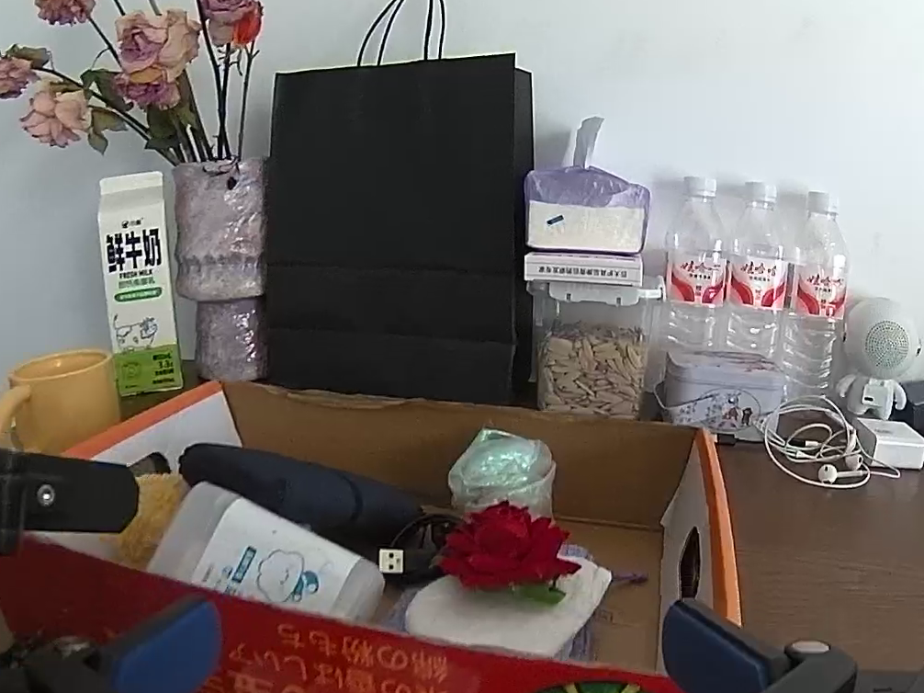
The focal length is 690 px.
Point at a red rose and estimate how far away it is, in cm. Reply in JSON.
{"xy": [500, 548], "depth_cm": 28.9}
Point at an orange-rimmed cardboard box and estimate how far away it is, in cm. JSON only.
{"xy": [637, 490], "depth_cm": 40.4}
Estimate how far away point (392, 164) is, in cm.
59.7
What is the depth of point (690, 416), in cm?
56.5
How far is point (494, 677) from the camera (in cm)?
20.0
